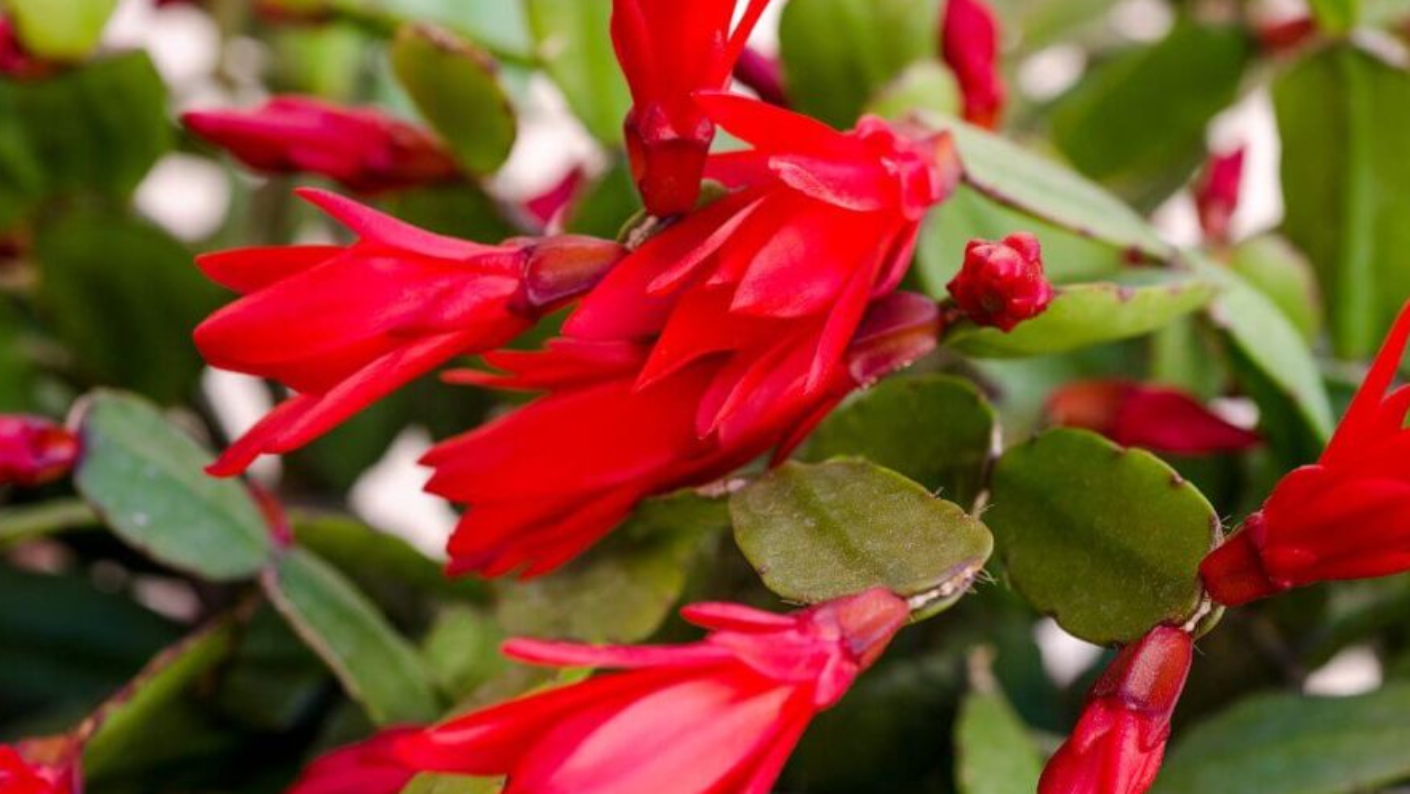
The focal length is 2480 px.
Going straight from the green leaf at (1364, 186) to the drooping red flower at (376, 314) covers 0.191 metres.
The longest visible dimension of the drooping red flower at (376, 314) is 0.052 metres.
Along its longest axis, the flat green leaf segment at (855, 532) measures 0.032 metres.
From the lens, the green leaf at (1364, 186) is about 0.415 metres away.
